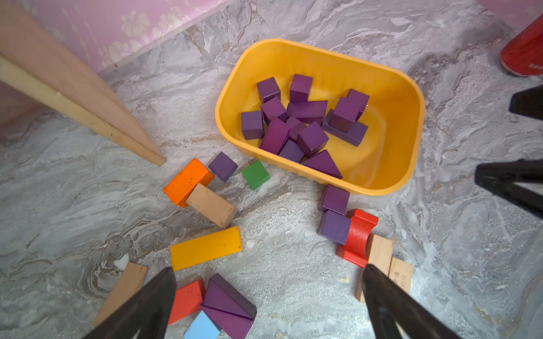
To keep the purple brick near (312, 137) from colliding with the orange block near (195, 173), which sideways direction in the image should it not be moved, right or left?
left

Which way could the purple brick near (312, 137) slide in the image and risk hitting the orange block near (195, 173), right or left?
left

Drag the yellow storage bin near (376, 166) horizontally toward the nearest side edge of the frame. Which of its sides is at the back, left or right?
left

